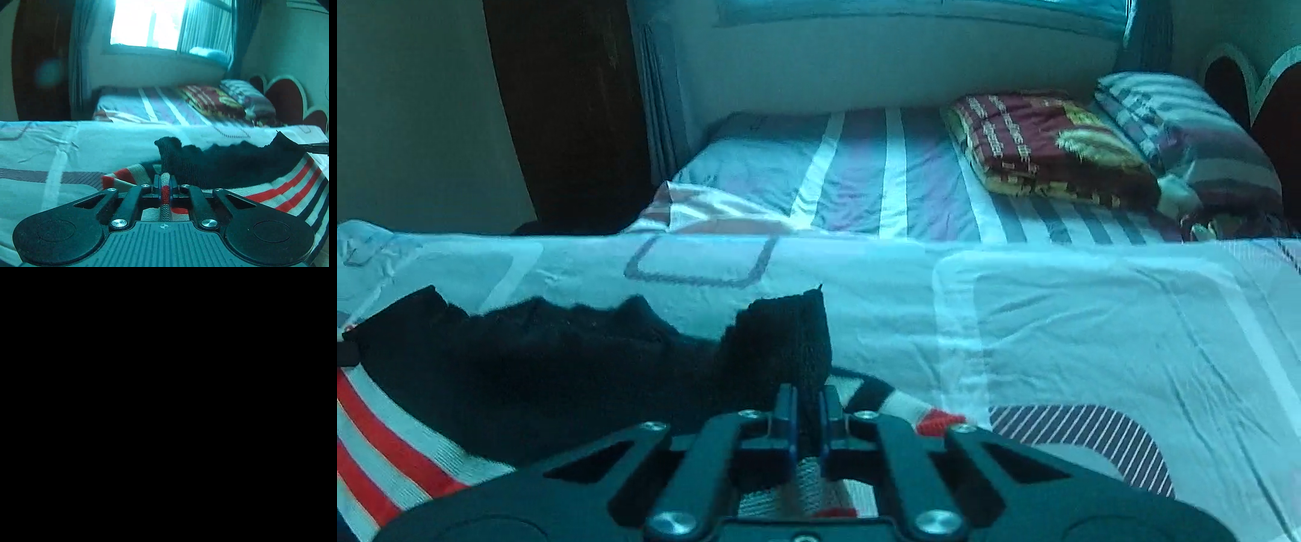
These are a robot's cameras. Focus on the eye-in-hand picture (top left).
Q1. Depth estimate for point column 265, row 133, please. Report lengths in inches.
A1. 17.1 in.

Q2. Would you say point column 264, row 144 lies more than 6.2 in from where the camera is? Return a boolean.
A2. True

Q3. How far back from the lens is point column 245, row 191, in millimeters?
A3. 193 mm.

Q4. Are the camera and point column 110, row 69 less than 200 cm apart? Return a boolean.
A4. True

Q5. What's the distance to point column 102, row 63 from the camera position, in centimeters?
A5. 138.1 cm.

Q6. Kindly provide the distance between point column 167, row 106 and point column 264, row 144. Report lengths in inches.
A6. 38.7 in.

